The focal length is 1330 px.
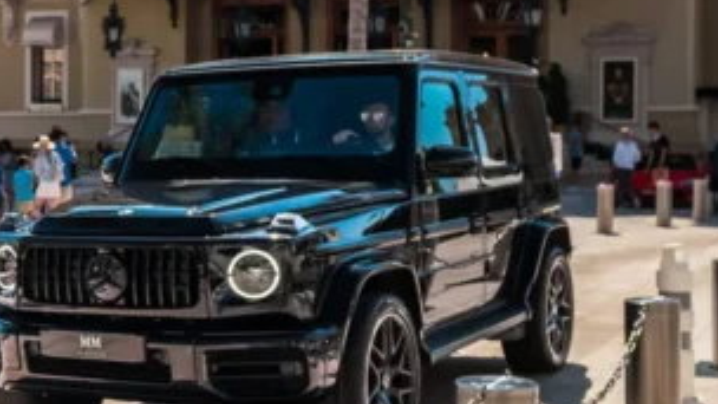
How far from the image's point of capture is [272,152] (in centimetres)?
764

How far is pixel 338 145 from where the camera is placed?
7557mm

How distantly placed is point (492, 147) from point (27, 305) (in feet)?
11.3

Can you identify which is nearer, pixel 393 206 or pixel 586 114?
pixel 393 206

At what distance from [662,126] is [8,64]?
769 inches

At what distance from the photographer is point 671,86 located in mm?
31391

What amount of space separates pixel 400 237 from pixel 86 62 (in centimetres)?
3186

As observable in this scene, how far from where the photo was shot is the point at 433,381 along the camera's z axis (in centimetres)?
938

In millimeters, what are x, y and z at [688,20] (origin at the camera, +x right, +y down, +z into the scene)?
(7577, -4216, 31319)

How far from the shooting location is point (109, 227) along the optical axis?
6468 millimetres

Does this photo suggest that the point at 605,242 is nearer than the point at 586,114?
Yes

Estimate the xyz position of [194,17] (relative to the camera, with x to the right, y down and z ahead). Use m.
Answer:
(-4.58, -5.15, 36.81)

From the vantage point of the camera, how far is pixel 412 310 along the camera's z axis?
7301 mm

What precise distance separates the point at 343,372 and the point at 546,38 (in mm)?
27152

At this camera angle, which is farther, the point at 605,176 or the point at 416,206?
the point at 605,176

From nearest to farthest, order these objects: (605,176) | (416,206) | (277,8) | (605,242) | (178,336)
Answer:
(178,336) → (416,206) → (605,242) → (605,176) → (277,8)

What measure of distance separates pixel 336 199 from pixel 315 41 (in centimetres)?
2897

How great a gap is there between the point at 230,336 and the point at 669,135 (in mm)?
26423

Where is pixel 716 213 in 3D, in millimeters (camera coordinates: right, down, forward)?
(6742, 202, 25960)

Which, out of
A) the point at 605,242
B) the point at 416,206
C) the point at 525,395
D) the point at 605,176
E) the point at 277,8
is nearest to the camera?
the point at 525,395

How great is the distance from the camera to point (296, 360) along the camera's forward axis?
6189 mm

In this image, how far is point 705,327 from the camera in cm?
1215

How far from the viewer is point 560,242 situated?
385 inches
